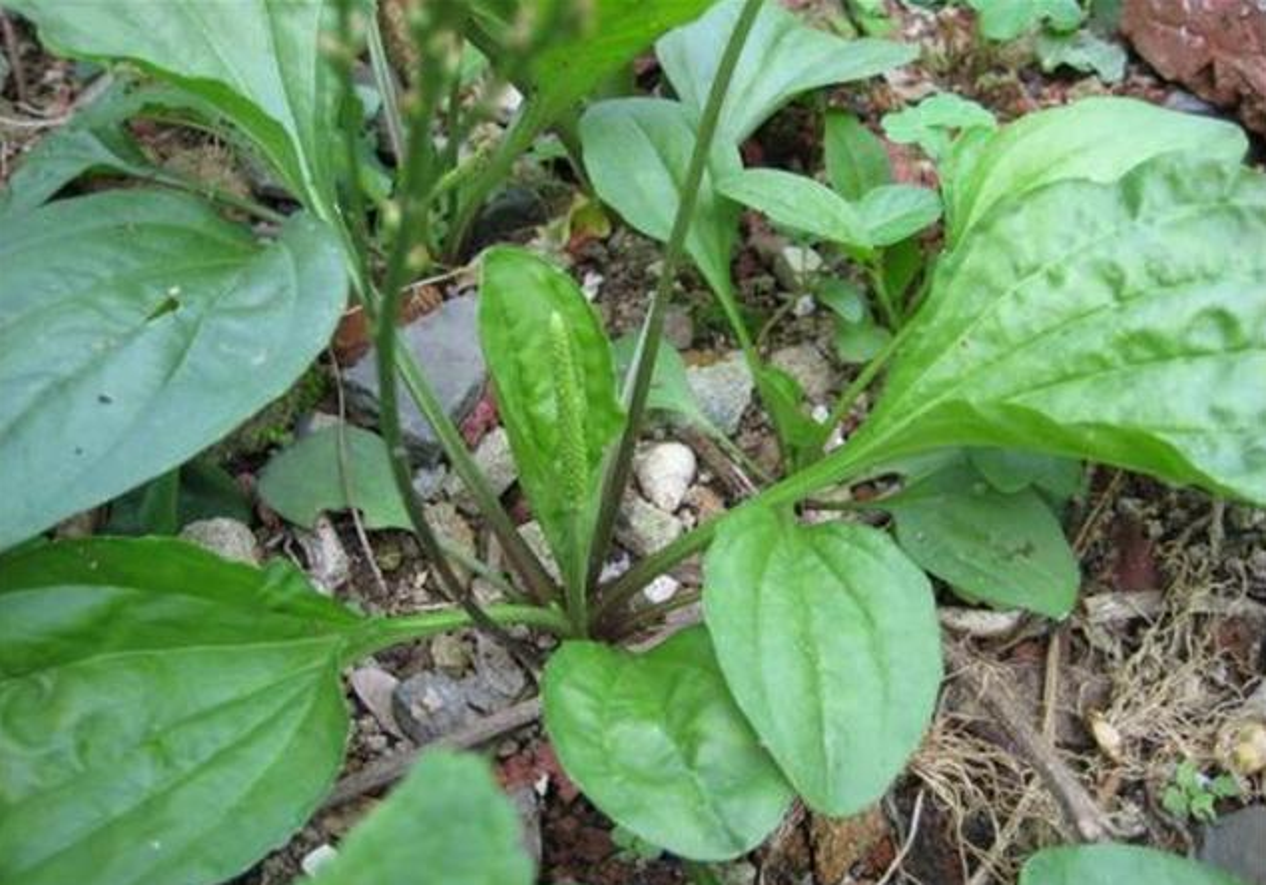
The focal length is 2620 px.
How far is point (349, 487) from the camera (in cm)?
57.2
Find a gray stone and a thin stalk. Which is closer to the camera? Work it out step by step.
Gray stone: pixel (439, 367), depth ≈ 60.0 cm
Thin stalk: pixel (704, 533), depth ≈ 53.8 cm
Depths: 53.8 < 60.0
Closer to the camera: thin stalk
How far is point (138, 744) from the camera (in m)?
0.48
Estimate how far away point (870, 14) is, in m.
0.68
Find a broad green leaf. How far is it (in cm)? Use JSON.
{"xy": [551, 391], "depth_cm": 53.9}
